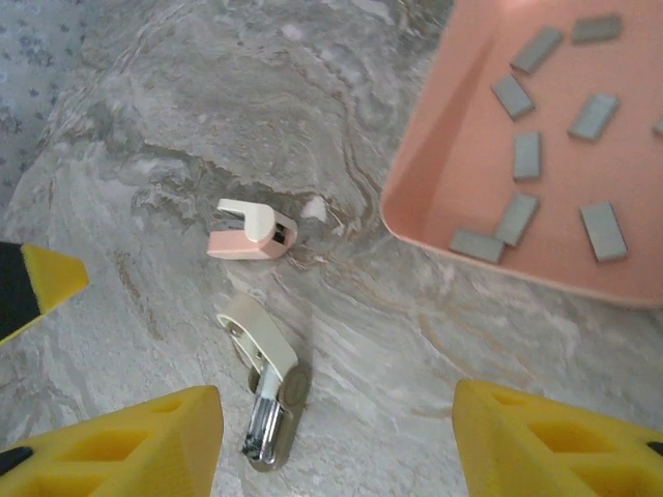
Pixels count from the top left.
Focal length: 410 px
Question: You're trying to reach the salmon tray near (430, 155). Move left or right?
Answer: right

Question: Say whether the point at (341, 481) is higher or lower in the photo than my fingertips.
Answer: lower

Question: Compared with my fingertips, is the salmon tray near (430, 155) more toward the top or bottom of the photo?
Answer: top

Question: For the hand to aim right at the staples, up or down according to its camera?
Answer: up

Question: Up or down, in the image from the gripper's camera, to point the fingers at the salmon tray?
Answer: up

